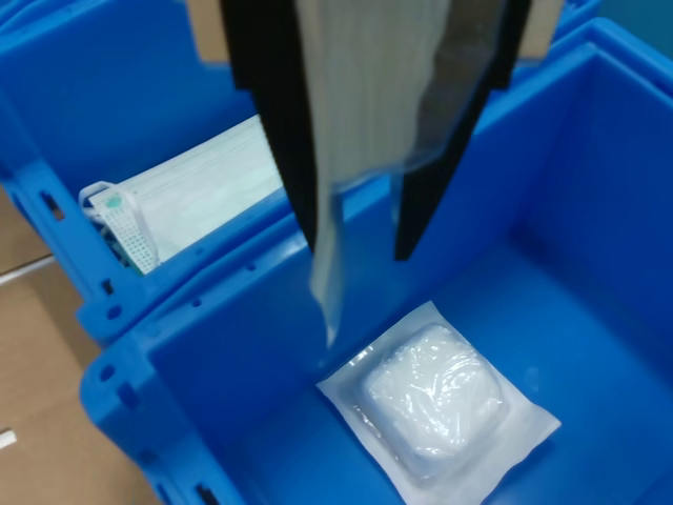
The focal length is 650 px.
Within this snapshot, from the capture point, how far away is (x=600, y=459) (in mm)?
279

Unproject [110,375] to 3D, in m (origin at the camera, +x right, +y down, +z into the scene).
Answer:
(-0.067, 0.036, 0.191)

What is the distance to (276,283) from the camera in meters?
0.207

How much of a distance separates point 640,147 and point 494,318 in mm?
104

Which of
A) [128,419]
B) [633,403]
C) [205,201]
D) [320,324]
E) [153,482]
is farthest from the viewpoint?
[205,201]

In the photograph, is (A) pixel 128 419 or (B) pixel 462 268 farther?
(B) pixel 462 268

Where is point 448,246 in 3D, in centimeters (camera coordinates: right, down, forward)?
(4.9, -0.2, 29.1)

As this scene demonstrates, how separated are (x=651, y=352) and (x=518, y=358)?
0.198 ft

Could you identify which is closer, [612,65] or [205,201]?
[612,65]

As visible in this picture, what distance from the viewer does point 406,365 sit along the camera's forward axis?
10.69 inches

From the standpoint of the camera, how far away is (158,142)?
1.164 ft

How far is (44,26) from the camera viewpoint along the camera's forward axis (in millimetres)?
282

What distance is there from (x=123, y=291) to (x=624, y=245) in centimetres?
21.0

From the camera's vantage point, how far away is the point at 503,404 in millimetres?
269

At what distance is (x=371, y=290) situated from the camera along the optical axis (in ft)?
0.877

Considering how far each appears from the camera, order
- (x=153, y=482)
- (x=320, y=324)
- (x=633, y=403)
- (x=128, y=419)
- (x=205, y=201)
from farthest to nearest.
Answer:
(x=205, y=201), (x=633, y=403), (x=320, y=324), (x=153, y=482), (x=128, y=419)

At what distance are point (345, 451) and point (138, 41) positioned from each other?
0.212m

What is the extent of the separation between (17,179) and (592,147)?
247 mm

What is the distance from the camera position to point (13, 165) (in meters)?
0.290

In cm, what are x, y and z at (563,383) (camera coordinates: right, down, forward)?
(10.1, 6.0, 29.7)

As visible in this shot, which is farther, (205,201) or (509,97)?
(205,201)

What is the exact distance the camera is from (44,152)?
1.023 feet

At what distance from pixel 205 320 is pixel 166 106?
18.5cm
